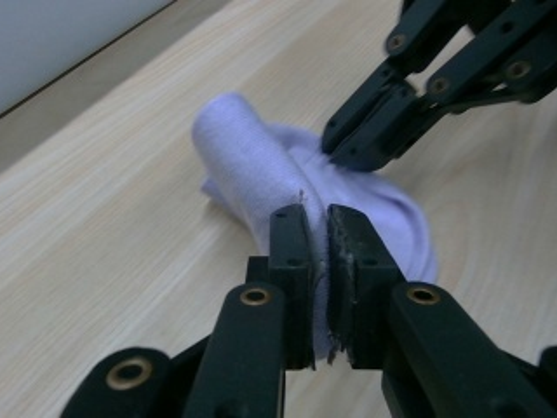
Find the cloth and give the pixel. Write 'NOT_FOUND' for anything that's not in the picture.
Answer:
column 248, row 148
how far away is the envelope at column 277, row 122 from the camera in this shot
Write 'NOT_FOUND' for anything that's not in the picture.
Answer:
NOT_FOUND
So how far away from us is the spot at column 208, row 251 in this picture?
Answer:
That's 6.2 inches.
